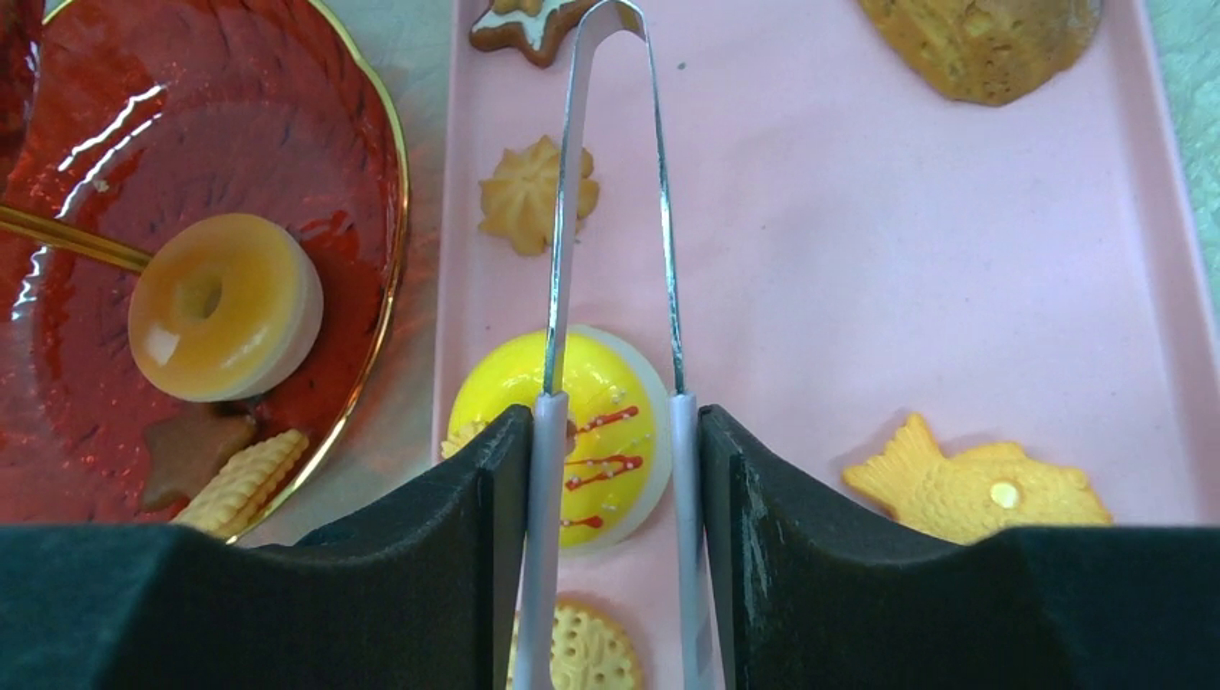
[INFO] required jaw opening for the orange doughnut near (226, 298): 6.5 centimeters
